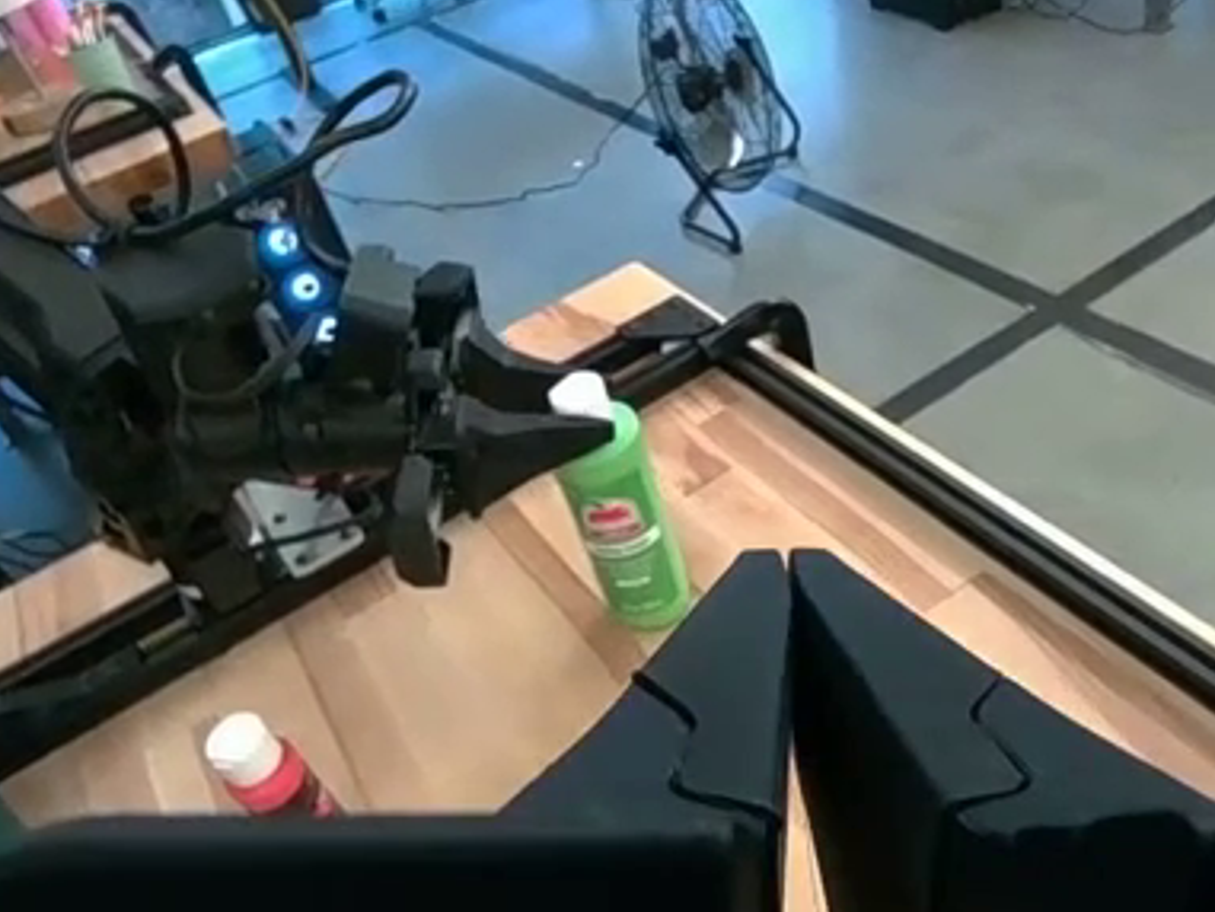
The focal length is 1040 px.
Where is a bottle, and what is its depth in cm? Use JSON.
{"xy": [607, 479], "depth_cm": 53.1}
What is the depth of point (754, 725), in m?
0.07
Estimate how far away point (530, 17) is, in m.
4.54
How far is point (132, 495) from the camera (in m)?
0.55
